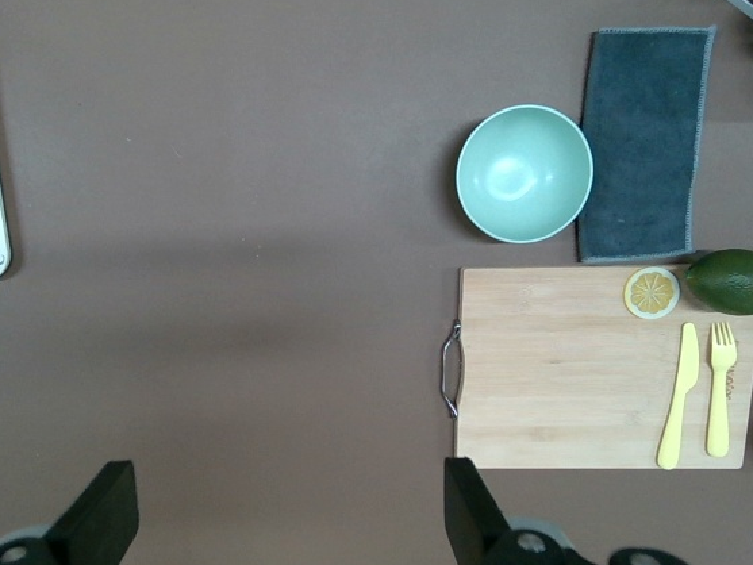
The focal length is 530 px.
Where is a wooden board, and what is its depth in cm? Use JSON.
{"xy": [568, 383], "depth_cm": 58.6}
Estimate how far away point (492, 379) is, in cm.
58.8
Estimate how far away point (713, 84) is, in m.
0.538
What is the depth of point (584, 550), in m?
0.626
